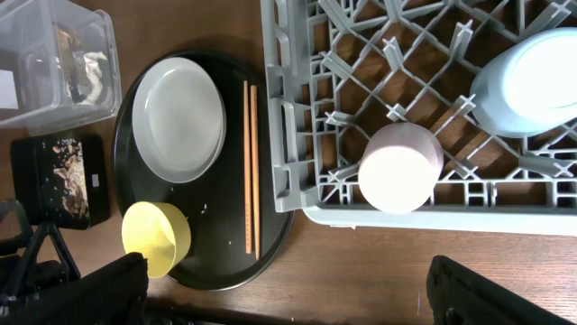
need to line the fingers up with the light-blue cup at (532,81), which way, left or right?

Right.

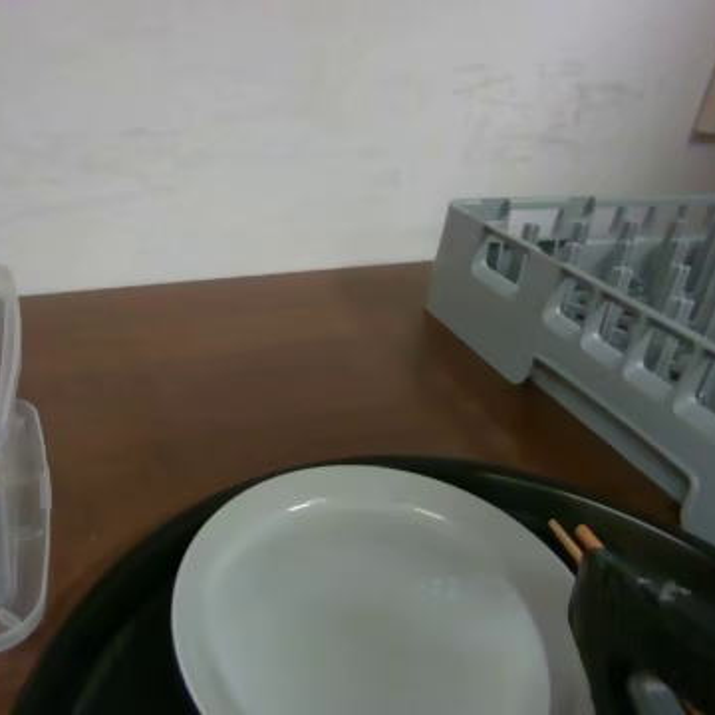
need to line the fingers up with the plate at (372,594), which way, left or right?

Right.

